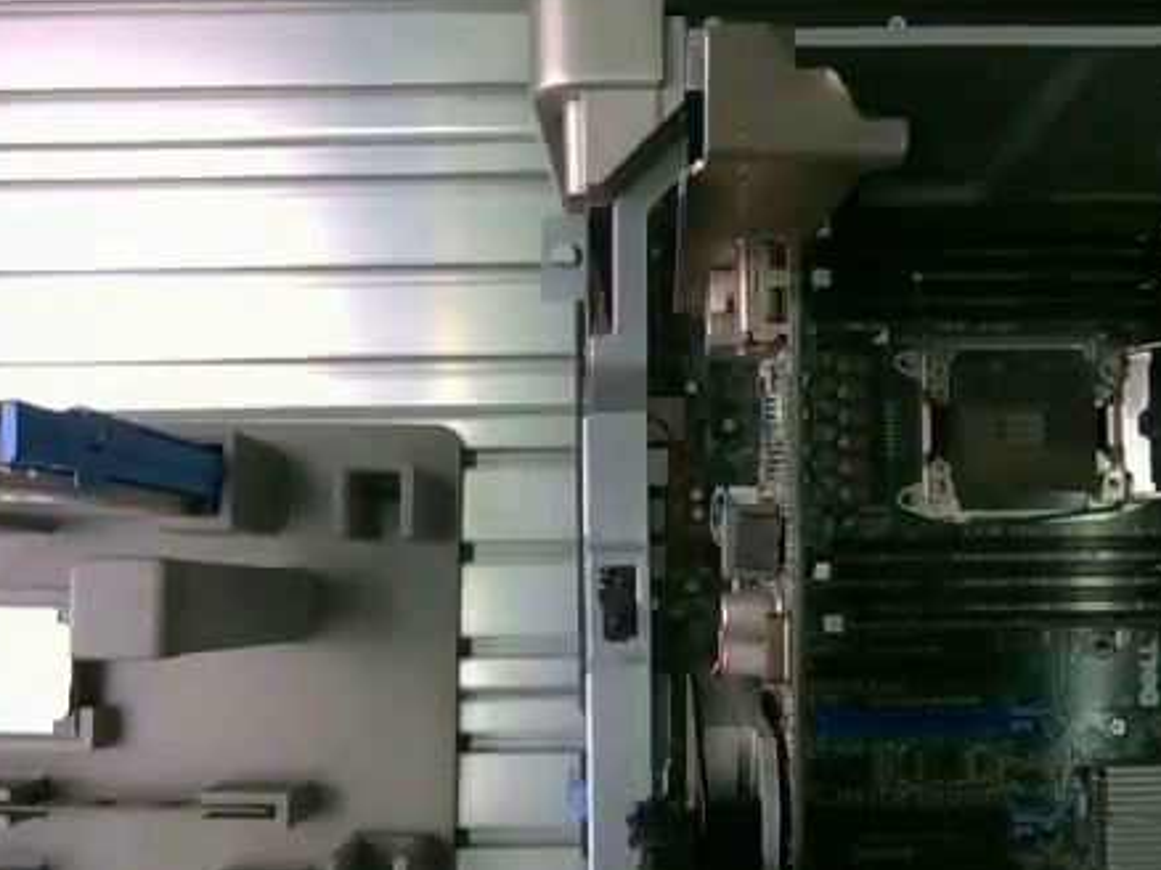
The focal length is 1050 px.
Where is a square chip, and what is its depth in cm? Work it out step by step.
Location: (1021, 404)
Endpoints: (950, 428), (1096, 428)
Size in pixels = 1096 - 950 = 146 px
True size ≈ 6.0 cm
Depth = focal length * true size / size in pixels = 1050 * 6.0 / 146 = 43.2 cm
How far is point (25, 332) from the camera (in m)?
0.449
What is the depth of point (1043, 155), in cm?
38.3
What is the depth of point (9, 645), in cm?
41.8
